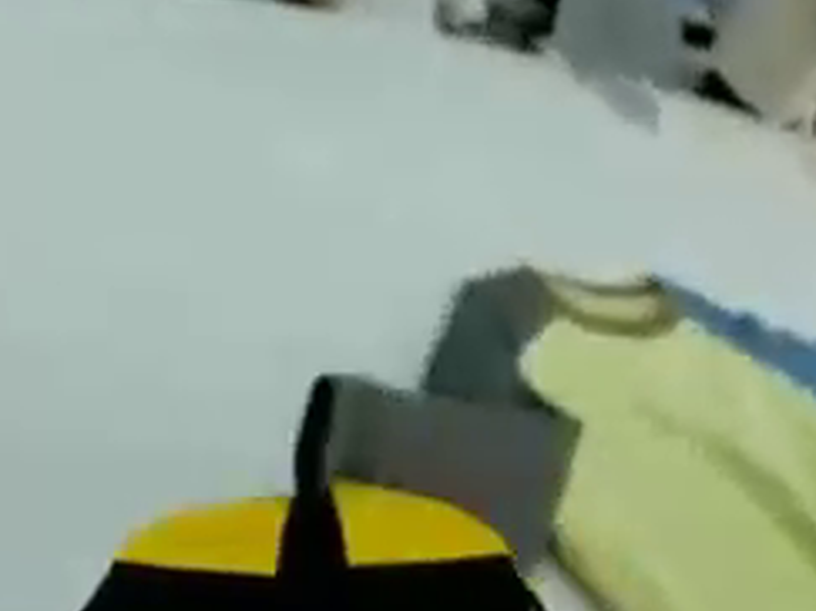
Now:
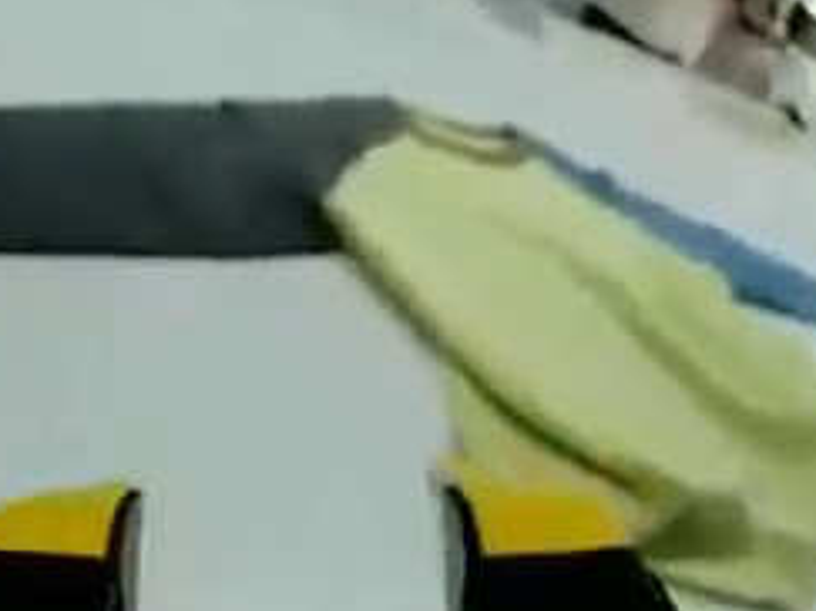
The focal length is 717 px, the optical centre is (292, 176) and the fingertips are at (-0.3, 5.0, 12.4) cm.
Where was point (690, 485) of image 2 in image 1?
out of view
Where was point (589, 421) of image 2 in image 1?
out of view
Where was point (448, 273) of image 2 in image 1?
[614, 507]
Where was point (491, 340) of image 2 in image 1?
[663, 594]
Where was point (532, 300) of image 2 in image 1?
[695, 520]
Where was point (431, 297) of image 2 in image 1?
[602, 550]
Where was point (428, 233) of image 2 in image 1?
[590, 453]
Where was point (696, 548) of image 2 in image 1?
out of view
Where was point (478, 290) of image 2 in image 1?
[644, 523]
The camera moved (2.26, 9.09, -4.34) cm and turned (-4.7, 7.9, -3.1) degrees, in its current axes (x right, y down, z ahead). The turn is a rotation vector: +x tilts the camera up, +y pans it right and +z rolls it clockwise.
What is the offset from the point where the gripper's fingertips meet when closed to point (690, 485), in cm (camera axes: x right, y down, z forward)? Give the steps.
Match in image 1: out of view, so can't triangulate
Estimated depth ≈ 21.9 cm
Right of the camera ≈ 14.8 cm
Down from the camera ≈ 11.5 cm
Offset = (right, down, depth) - fingertips = (14.8, 11.5, 21.9) - (-0.3, 5.0, 12.4) = (15.1, 6.5, 9.5) cm
Is that point where the fingertips would close? no
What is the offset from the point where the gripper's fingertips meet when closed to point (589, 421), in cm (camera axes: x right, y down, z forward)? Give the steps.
Match in image 1: out of view, so can't triangulate
Estimated depth ≈ 27.9 cm
Right of the camera ≈ 12.9 cm
Down from the camera ≈ 10.6 cm
Offset = (right, down, depth) - fingertips = (12.9, 10.6, 27.9) - (-0.3, 5.0, 12.4) = (13.2, 5.6, 15.5) cm
Is that point where the fingertips would close? no
